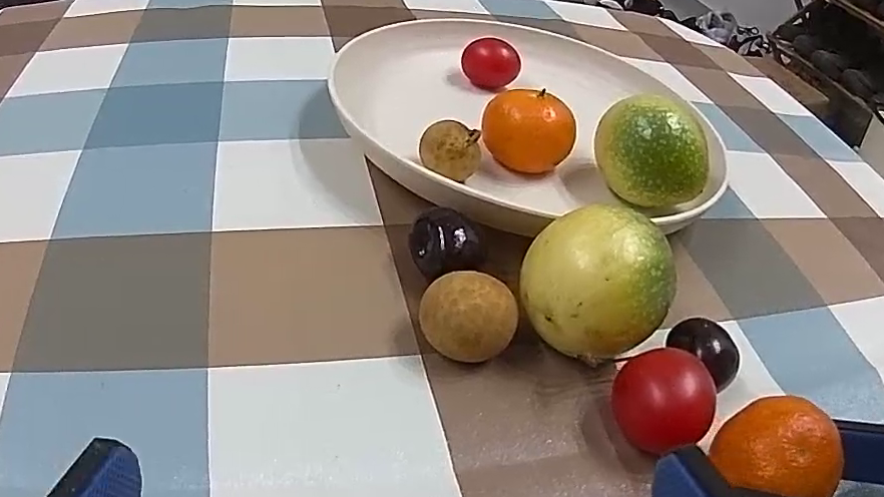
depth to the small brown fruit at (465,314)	20.8 cm
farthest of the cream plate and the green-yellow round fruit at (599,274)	the cream plate
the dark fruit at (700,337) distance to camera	21.5 cm
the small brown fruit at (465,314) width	3.4 cm
